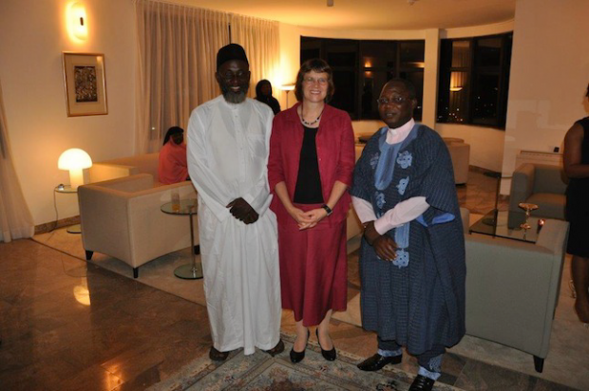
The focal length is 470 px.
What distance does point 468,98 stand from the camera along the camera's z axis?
10.1m

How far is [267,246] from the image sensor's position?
2.71 meters

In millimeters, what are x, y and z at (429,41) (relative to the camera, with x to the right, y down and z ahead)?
(2931, -3343, 10266)

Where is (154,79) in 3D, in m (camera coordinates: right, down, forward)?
(-2.03, -1.69, 6.88)

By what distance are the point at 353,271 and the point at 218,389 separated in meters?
2.04

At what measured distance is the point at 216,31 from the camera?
7.69 meters

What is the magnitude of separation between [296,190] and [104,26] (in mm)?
4845

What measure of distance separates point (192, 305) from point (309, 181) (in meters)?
1.70

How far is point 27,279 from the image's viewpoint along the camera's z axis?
4.21 metres

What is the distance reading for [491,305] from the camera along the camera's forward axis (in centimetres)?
278

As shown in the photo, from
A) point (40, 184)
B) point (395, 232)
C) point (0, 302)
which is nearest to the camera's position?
point (395, 232)

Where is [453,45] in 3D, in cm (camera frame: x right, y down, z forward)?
(347, -329, 1035)

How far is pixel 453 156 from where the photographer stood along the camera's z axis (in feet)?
25.8

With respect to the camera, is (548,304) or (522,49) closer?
(548,304)

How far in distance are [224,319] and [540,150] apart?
5.77 m

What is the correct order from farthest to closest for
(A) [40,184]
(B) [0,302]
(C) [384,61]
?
(C) [384,61] > (A) [40,184] > (B) [0,302]

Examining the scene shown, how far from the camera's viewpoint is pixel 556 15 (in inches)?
249

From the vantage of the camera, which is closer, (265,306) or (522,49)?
(265,306)

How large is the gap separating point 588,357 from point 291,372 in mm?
1831

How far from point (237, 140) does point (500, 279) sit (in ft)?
5.54

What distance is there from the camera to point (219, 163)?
2629 millimetres

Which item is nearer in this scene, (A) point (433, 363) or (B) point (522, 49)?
(A) point (433, 363)

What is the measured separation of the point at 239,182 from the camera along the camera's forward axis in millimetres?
2639
